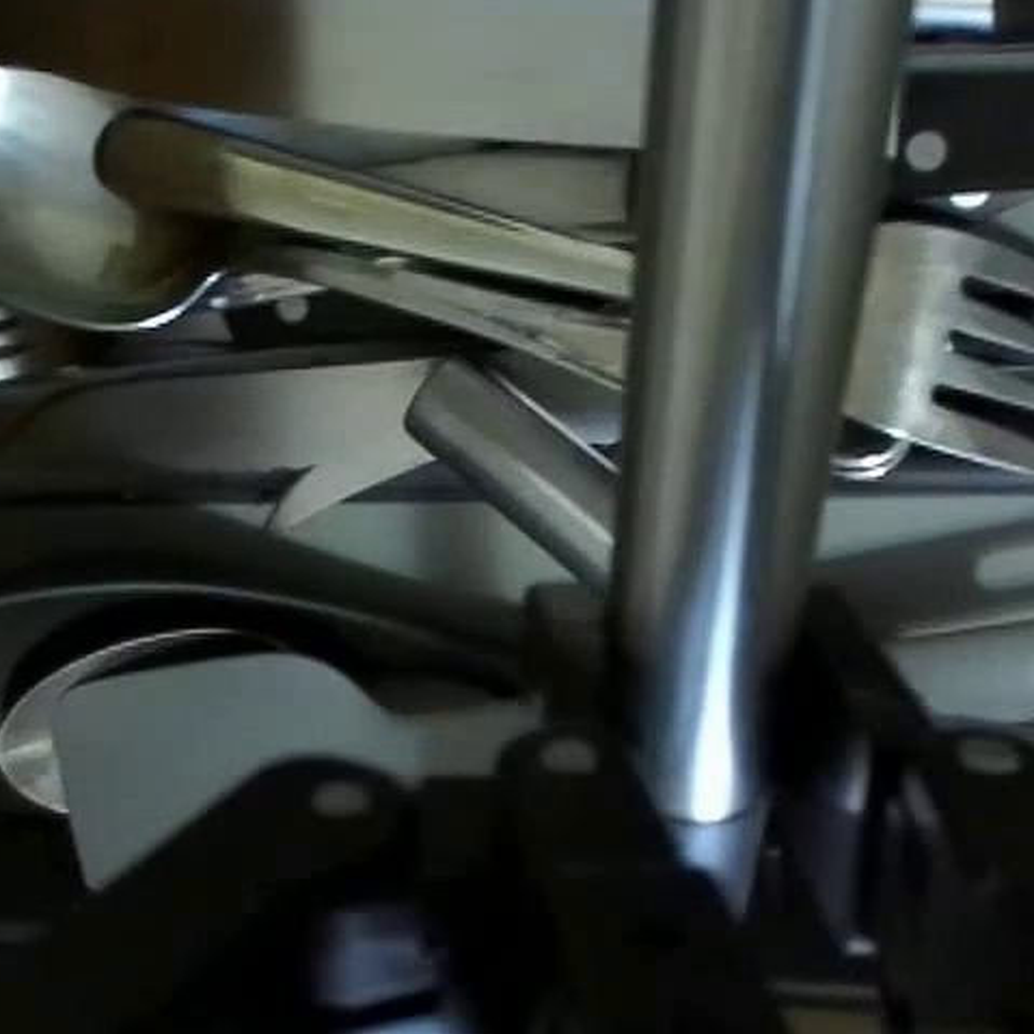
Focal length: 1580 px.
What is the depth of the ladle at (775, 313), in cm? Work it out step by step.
Real size ≈ 1.8 cm
Edge pixels: (634, 301), (856, 320)
Apparent size = √((856 − 634)² + (320 − 301)²) = 223 px
Distance = focal length × real size ÷ apparent size = 1580 × 1.8 ÷ 223 = 12.8 cm
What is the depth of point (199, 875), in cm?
10.9
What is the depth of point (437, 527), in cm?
37.8
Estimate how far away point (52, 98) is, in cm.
33.7
